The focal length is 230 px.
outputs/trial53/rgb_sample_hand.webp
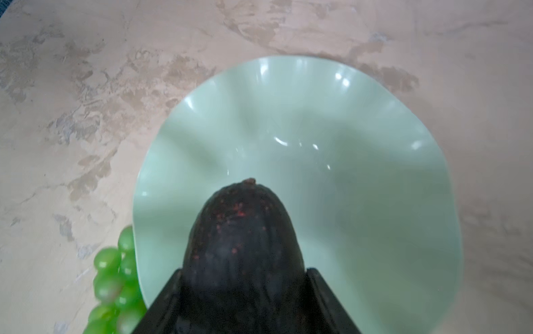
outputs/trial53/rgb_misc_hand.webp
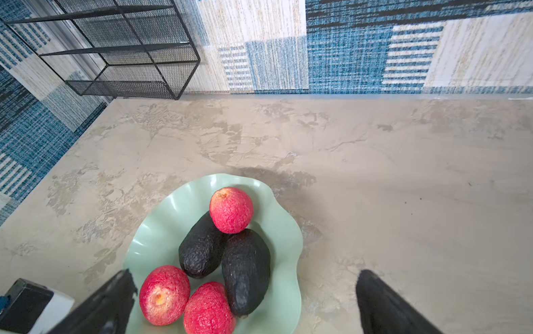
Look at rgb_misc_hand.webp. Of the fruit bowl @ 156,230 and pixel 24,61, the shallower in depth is the fruit bowl @ 156,230.
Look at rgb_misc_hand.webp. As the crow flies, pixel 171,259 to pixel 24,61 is 62.1 centimetres.
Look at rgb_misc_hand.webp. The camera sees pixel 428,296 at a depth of 27.2 centimetres.
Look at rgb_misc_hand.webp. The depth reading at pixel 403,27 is 39.0 centimetres.
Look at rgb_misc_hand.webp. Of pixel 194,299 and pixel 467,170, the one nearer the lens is pixel 194,299.
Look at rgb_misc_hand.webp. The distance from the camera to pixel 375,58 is 44.0 centimetres.
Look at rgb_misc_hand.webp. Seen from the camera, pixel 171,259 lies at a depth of 32.3 centimetres.
